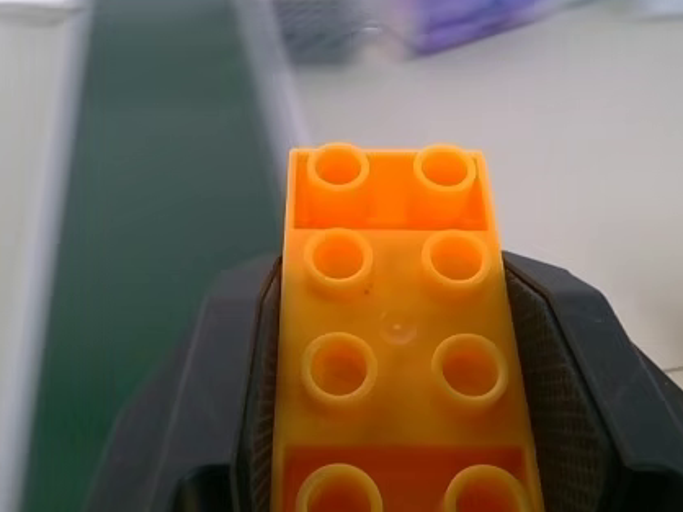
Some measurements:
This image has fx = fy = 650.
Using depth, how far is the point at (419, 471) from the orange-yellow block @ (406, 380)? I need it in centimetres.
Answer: 1.1cm.
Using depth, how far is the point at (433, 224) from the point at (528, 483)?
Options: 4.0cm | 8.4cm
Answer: 4.0cm
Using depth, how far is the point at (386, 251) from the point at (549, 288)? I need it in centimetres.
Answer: 2.3cm.
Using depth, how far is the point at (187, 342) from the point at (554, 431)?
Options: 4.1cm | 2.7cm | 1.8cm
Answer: 4.1cm
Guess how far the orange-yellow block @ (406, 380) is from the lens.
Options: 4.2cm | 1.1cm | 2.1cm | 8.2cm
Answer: 8.2cm
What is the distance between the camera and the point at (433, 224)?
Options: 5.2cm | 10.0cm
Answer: 10.0cm
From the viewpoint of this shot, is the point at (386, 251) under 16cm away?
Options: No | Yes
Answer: Yes
